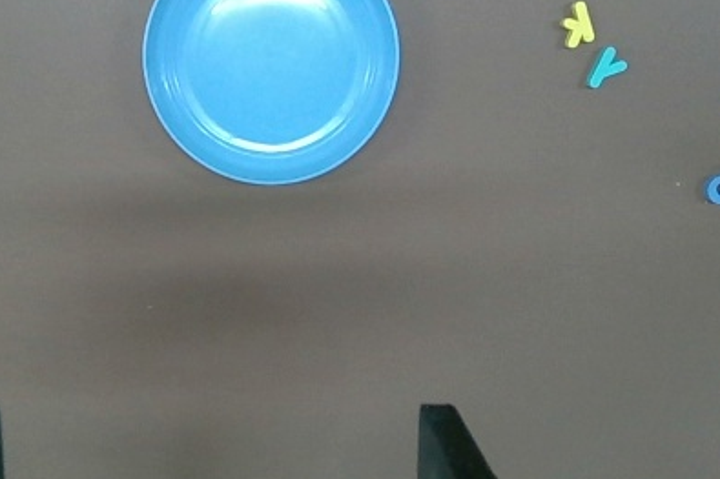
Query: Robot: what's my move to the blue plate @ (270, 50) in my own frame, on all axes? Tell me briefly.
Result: Travel 2.0 cm right, 10.9 cm up and 40.6 cm forward.
